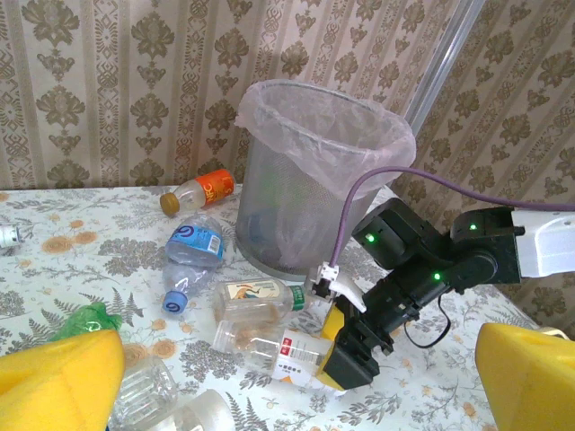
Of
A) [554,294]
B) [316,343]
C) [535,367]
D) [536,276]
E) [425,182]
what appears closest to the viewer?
[535,367]

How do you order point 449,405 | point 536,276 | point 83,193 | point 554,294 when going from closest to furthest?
point 536,276 < point 449,405 < point 83,193 < point 554,294

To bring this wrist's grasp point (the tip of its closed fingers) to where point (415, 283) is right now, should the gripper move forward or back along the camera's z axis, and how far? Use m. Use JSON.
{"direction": "forward", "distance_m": 0.300}

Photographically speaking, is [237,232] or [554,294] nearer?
[237,232]

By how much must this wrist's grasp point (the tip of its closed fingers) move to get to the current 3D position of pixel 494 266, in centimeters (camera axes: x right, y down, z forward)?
(19.9, 1.5, 24.8)

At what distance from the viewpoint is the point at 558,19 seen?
703 mm

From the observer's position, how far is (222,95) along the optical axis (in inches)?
27.73

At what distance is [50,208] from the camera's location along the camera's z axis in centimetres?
60.9

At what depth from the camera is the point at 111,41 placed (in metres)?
0.558

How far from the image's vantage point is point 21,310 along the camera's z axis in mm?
454

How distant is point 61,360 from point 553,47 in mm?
950

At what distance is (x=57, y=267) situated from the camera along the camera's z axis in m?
0.519

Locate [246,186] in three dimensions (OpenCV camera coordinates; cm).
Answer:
(-7.4, -5.0, 59.1)

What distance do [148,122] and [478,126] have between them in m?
0.763

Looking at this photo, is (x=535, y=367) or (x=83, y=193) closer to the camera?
(x=535, y=367)

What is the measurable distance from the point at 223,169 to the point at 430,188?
594 millimetres

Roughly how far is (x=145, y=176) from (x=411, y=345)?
1.999 ft

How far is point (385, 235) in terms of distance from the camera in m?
0.395

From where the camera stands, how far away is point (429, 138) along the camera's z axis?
3.220 feet

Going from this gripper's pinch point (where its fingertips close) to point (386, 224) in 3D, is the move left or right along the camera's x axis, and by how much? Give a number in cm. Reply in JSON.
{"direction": "right", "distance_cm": 10.6}

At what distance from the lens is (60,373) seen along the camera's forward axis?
0.229ft

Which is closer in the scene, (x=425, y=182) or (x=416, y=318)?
(x=416, y=318)

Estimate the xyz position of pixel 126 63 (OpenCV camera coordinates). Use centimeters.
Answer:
(-27.8, -25.9, 58.7)

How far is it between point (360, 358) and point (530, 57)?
75.6 centimetres

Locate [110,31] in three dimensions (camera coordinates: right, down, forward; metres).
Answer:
(-0.285, -0.293, 0.550)

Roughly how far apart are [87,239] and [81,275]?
0.079 metres

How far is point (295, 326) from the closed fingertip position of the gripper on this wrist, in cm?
48.1
